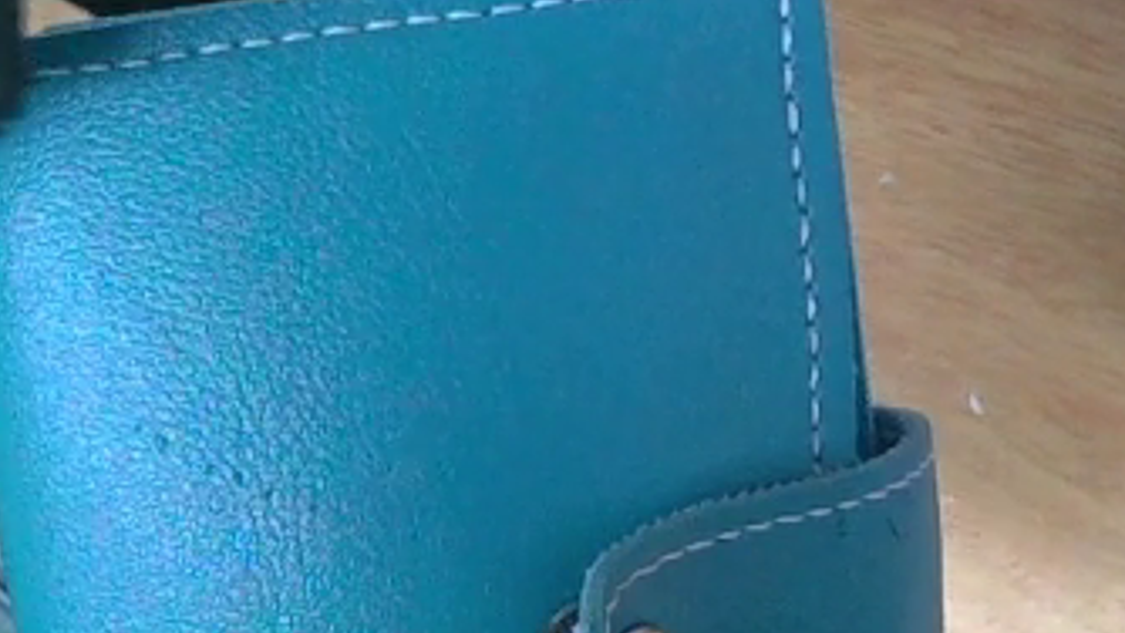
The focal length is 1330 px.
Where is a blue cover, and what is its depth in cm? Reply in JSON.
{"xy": [399, 304], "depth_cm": 9.5}
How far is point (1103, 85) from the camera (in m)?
0.212
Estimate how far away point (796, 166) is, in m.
0.098
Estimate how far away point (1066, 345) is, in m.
0.212
